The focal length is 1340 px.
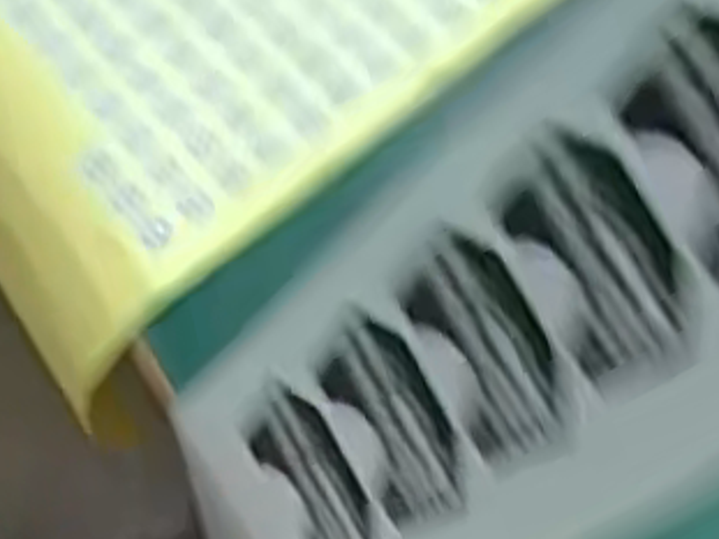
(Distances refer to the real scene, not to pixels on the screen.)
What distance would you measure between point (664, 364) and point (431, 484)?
0.197 ft

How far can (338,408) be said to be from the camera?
259 mm

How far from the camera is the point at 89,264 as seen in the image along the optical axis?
1.017ft

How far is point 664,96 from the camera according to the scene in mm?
200

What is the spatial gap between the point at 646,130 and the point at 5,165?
17.6cm

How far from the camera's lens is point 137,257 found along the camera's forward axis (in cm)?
30.4

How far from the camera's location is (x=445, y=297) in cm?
23.4

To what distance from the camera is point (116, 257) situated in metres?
0.31

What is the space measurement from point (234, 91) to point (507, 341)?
12.5cm

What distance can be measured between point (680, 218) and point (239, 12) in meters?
0.17

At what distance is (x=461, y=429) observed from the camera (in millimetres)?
236

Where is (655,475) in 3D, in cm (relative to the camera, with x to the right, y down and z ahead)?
(4.6, 3.2, 21.5)

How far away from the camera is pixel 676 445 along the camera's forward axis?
0.690ft

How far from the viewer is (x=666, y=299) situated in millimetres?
201

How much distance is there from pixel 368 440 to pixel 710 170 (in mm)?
91

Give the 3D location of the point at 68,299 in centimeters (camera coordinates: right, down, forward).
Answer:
(-6.9, 0.7, 31.5)

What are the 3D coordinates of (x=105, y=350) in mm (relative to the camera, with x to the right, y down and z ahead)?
(-60, 19, 311)

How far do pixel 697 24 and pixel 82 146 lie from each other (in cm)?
16.6
